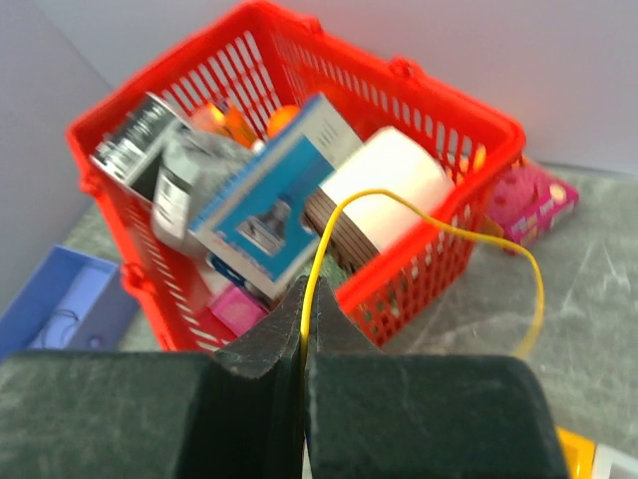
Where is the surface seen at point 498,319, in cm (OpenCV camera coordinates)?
(20.4, 9.7, 46.0)

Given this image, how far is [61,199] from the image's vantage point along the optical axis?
77.8 centimetres

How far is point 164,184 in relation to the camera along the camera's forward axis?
40.7 centimetres

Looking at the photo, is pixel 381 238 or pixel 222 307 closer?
pixel 381 238

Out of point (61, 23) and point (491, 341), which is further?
point (61, 23)

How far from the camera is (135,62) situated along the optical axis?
0.733 meters

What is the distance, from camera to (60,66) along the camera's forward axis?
731 millimetres

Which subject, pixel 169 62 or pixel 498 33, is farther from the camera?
pixel 169 62

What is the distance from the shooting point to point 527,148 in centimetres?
54.8

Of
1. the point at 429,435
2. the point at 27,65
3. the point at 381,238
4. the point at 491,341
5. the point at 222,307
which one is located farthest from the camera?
the point at 27,65

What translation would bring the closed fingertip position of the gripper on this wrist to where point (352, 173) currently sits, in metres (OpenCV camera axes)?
(0.028, -0.075, 0.195)

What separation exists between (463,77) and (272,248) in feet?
1.077

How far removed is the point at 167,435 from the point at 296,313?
0.074 metres

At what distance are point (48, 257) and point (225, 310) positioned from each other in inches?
17.19

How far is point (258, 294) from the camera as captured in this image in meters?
0.424

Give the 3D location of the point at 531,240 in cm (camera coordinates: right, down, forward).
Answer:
(25.7, 0.4, 48.8)

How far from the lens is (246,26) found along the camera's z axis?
546mm

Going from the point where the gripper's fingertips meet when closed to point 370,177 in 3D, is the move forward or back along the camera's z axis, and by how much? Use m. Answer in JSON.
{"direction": "forward", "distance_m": 0.185}

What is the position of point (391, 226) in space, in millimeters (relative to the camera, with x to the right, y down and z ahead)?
(53, -9, 324)

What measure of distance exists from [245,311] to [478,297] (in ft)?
0.922

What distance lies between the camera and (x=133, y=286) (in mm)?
322

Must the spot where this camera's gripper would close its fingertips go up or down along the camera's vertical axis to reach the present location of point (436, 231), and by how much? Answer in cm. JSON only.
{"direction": "up", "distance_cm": 2.3}

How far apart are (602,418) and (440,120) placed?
33.4cm

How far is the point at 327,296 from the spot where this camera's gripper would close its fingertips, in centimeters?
3.1

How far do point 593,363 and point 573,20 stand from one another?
351 mm

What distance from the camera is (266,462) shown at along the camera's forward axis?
62 millimetres

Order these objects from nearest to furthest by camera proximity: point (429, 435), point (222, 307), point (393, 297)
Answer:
point (429, 435), point (393, 297), point (222, 307)
